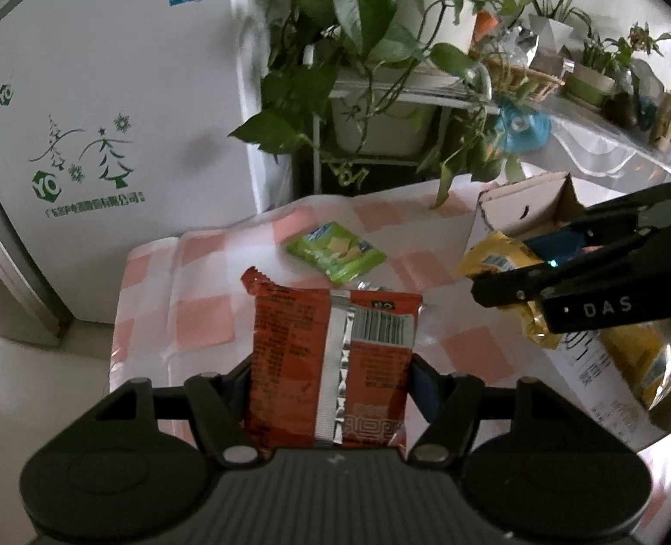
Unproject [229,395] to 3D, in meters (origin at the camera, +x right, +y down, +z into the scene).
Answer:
(-0.036, 0.042, 0.102)

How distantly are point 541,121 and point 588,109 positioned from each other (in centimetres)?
34.6

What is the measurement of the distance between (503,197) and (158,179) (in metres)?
0.378

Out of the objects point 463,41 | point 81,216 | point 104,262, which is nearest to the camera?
point 463,41

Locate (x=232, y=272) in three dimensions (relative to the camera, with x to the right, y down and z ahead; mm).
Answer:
(-102, 0, 313)

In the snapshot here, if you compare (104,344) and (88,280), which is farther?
(104,344)

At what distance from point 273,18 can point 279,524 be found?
473 millimetres

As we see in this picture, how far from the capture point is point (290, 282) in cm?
31.0

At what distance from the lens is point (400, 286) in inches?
12.04

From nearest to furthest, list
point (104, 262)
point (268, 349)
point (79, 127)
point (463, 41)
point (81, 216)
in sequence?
point (268, 349), point (79, 127), point (463, 41), point (81, 216), point (104, 262)

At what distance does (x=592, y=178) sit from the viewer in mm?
438

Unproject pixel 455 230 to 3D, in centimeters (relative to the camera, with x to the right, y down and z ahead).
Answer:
(14.4, -5.1, 37.2)

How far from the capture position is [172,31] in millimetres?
213

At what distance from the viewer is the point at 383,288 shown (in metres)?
0.300

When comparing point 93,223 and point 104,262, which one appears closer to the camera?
point 93,223

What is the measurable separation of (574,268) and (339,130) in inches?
22.24

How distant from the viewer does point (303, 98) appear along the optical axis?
0.958 feet

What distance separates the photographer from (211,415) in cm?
7.3

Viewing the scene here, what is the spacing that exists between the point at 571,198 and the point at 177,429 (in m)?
0.492

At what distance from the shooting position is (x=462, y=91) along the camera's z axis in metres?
0.344

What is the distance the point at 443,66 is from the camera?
255 mm

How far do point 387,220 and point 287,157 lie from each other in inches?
10.27

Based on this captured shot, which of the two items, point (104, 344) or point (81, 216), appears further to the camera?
point (104, 344)
